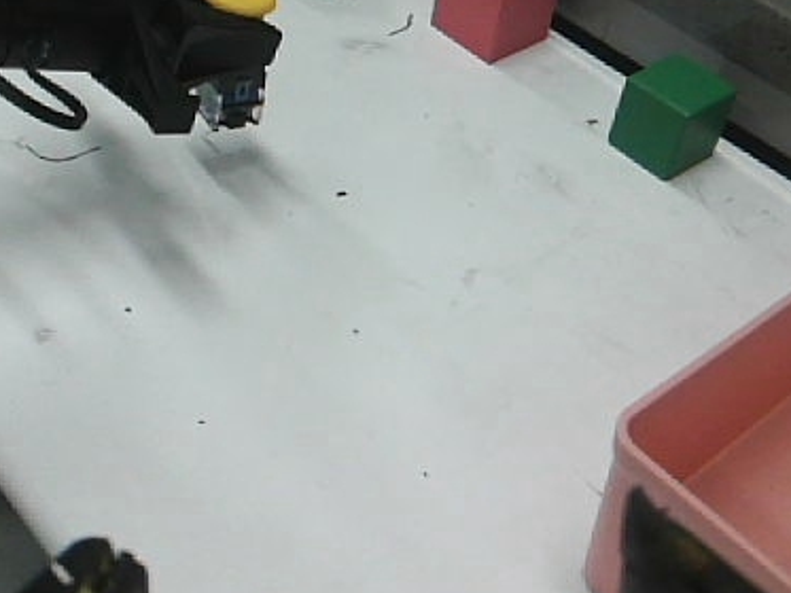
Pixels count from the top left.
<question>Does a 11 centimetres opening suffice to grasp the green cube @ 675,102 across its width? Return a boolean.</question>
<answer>True</answer>
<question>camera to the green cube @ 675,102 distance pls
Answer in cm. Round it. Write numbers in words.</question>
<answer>Sixty-one centimetres.</answer>
